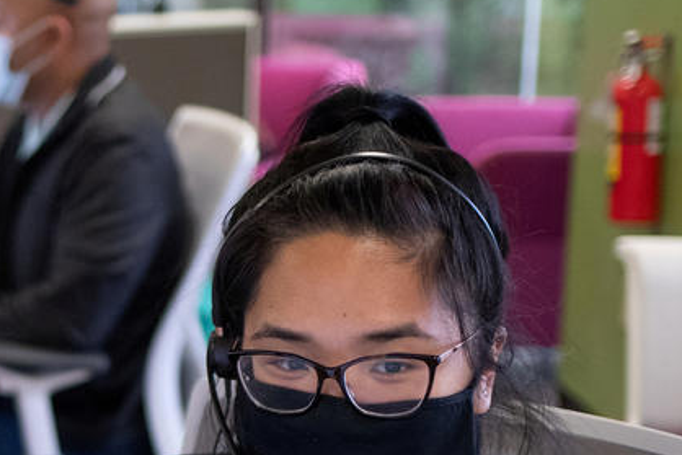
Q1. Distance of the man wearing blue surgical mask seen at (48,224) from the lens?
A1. 13.5 feet

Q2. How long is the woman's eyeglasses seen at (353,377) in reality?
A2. 0.5 feet

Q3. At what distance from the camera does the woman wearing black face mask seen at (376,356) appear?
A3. 6.9 feet

